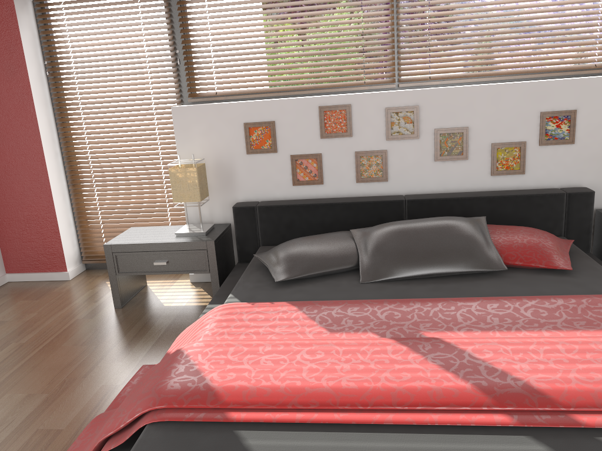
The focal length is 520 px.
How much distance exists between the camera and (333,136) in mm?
3269

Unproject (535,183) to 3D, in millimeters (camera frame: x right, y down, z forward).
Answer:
(1442, -259, 3208)

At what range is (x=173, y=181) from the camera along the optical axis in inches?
125

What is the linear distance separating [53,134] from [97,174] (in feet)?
1.36

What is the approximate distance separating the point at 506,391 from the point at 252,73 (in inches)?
105

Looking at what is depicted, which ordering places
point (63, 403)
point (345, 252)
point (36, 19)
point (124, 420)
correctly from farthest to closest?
point (36, 19) → point (345, 252) → point (63, 403) → point (124, 420)

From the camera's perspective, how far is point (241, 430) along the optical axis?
1529 millimetres

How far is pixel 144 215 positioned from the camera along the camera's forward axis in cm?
388

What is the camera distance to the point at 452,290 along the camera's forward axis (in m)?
2.41

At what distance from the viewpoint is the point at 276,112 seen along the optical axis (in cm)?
328

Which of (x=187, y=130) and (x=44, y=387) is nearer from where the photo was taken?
(x=44, y=387)

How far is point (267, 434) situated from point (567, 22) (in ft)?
9.96

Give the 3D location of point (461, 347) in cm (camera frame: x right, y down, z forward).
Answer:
(55, 42, 180)

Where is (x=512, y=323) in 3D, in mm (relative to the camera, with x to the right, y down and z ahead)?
(809, 377, 1996)

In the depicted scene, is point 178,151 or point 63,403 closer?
point 63,403

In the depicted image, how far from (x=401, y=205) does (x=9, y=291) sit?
2.82 metres

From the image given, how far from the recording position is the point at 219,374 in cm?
174

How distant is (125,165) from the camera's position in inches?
149

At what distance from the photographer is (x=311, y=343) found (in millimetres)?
1911

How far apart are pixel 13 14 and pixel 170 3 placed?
102 cm

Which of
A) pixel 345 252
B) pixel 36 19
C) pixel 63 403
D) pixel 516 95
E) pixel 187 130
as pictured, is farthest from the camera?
pixel 36 19

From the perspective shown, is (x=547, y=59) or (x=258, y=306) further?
(x=547, y=59)

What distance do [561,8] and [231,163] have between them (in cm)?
225
